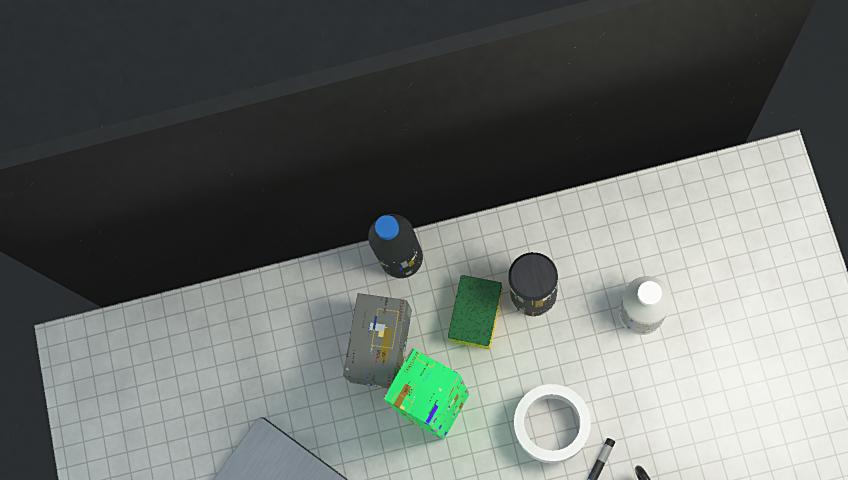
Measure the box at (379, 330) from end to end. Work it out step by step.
Physical span ≈ 12.3 cm
Opposite edges: (370, 385), (385, 297)
Span in the image = √((385 − 370)² + (385 − 297)²) = 89 px
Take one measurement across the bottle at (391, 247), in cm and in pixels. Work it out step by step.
Physical span ≈ 5.9 cm
Opposite edges: (376, 256), (415, 236)
Span in the image = √((415 − 376)² + (256 − 236)²) = 44 px
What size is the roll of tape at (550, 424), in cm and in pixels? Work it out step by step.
Physical span ≈ 10.4 cm
Opposite edges: (534, 458), (568, 389)
Span in the image = √((568 − 534)² + (458 − 389)²) = 77 px
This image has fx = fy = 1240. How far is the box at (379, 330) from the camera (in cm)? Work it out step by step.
Depth = focal length × physical span / span in the image = 1240 × 12.3 / 89 = 171.4 cm
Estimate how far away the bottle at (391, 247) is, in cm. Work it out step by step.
Depth = focal length × physical span / span in the image = 1240 × 5.9 / 44 = 166.3 cm
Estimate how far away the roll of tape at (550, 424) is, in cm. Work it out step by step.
Depth = focal length × physical span / span in the image = 1240 × 10.4 / 77 = 167.5 cm
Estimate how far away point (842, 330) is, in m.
1.708
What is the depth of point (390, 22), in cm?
262.8
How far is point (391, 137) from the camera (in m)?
1.719
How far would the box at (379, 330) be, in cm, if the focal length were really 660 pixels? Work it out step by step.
Depth = focal length × physical span / span in the image = 660 × 12.3 / 89 = 91.2 cm
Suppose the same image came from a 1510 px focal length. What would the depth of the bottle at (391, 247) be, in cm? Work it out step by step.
Depth = focal length × physical span / span in the image = 1510 × 5.9 / 44 = 202.5 cm
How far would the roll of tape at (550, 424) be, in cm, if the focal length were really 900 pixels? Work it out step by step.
Depth = focal length × physical span / span in the image = 900 × 10.4 / 77 = 121.6 cm
